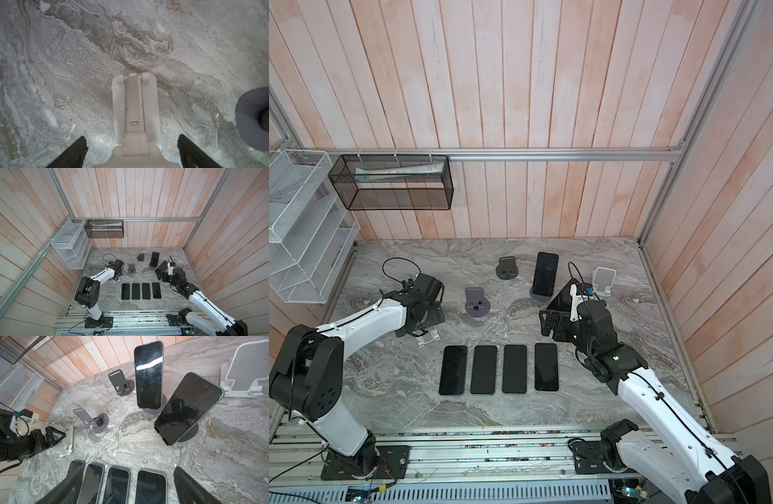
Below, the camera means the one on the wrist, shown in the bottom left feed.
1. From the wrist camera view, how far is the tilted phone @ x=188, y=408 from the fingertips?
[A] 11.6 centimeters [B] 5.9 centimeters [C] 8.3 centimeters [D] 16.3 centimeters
D
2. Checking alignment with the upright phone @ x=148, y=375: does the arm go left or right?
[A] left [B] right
B
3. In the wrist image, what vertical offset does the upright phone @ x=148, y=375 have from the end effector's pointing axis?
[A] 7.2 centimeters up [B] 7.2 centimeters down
A
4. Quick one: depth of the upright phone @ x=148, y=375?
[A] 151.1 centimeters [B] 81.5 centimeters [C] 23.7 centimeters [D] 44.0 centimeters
C
